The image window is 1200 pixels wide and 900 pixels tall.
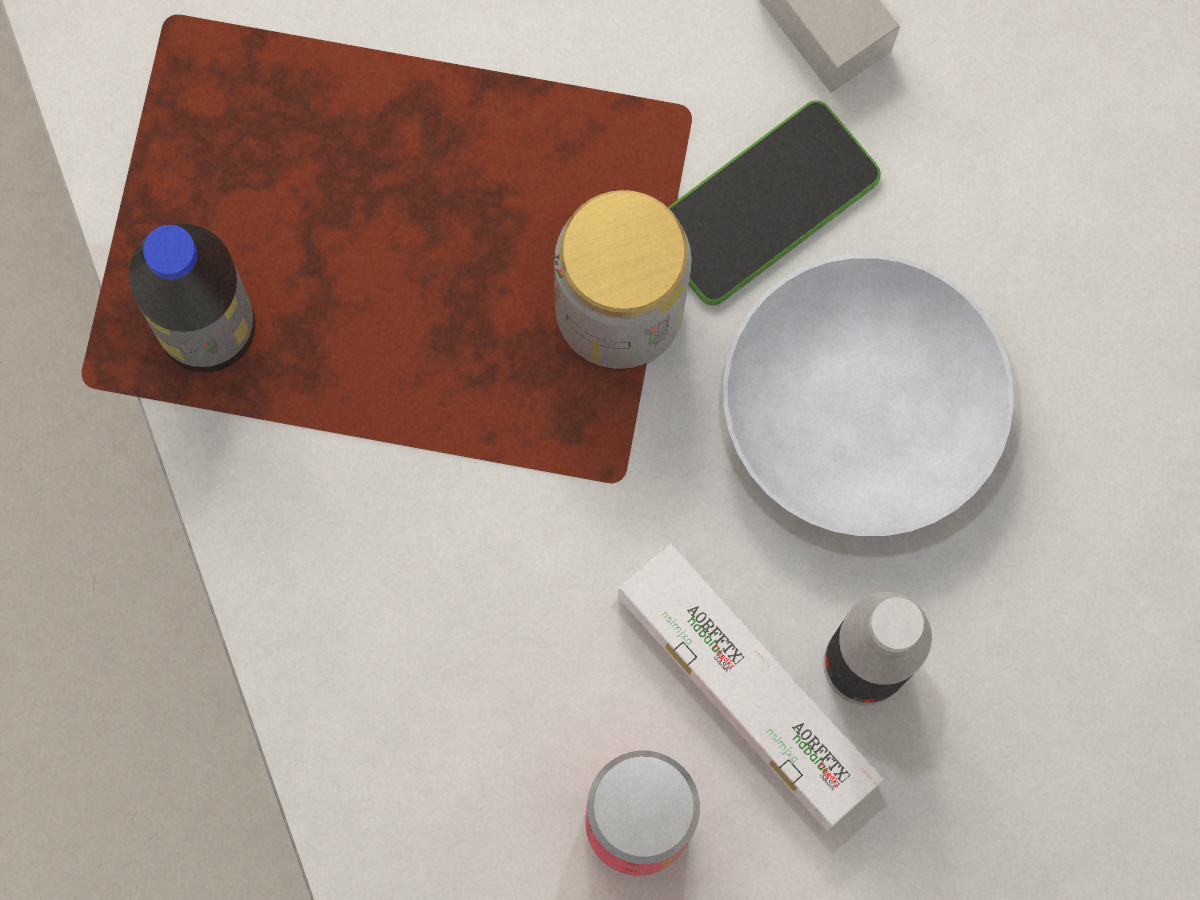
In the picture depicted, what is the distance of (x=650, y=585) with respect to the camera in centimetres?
167.3

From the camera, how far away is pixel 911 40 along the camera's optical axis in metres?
1.79

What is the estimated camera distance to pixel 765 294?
5.600 ft

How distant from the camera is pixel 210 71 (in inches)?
70.06

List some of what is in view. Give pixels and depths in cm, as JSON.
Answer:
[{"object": "jar", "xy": [621, 279], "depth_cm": 161.5}, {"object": "bowl", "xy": [868, 394], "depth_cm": 173.5}]

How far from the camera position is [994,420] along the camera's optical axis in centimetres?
170.3

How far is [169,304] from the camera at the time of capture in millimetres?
1606

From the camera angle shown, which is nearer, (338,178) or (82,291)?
(338,178)

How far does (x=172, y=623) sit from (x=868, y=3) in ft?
3.33

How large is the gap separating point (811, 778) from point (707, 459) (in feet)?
0.72

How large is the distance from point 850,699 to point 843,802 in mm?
72

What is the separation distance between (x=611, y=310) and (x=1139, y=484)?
377 millimetres

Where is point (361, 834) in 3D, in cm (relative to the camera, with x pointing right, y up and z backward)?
(-14.9, -24.1, -167.4)

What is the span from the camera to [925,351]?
68.41 inches

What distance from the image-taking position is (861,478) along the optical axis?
1.72 meters

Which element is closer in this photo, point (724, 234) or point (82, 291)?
point (724, 234)

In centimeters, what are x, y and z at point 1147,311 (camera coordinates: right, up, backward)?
(35.9, 9.1, -175.4)
